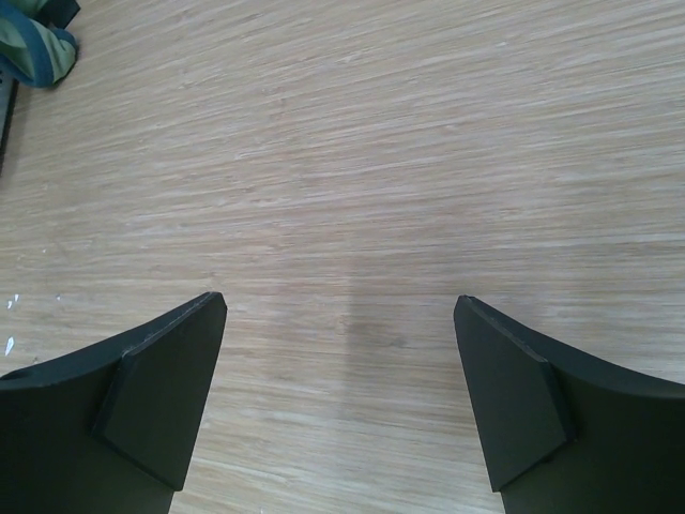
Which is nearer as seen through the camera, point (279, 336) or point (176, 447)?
point (176, 447)

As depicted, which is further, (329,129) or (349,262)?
(329,129)

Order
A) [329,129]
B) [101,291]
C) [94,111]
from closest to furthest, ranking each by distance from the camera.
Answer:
[329,129]
[101,291]
[94,111]

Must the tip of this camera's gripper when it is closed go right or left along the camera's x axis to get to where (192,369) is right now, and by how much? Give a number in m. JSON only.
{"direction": "left", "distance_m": 0.041}

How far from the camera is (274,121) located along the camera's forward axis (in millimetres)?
304

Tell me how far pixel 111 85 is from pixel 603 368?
0.47m

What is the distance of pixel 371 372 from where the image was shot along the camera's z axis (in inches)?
8.86

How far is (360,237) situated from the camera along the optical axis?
24.9 cm

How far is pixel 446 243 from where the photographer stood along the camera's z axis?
0.23 meters

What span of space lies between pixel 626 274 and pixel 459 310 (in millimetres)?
95

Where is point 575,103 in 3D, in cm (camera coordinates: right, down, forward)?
(12.0, -7.9, 21.5)

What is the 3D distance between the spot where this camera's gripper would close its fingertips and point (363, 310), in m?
0.09

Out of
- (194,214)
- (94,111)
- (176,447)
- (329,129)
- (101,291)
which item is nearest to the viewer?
(176,447)

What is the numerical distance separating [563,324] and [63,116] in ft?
1.63

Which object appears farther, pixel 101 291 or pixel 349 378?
pixel 101 291

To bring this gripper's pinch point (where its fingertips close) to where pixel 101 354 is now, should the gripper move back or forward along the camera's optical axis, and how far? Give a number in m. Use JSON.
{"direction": "back", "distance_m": 0.060}

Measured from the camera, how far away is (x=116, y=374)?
8.2 centimetres

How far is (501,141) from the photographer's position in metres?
0.23

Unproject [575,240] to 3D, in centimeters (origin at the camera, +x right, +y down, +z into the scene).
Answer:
(11.0, -0.8, 19.9)

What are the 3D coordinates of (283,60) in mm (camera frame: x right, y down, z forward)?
(-46, -148, 316)

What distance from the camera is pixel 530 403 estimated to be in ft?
0.30

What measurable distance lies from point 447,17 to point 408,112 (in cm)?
6.8

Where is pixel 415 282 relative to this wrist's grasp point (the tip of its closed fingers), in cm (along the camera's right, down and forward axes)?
(4.2, -0.4, 7.8)

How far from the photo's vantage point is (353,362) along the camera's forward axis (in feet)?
0.76

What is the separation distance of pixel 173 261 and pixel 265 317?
0.318 ft

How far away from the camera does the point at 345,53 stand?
0.29 meters

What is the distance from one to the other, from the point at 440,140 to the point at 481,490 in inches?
7.17
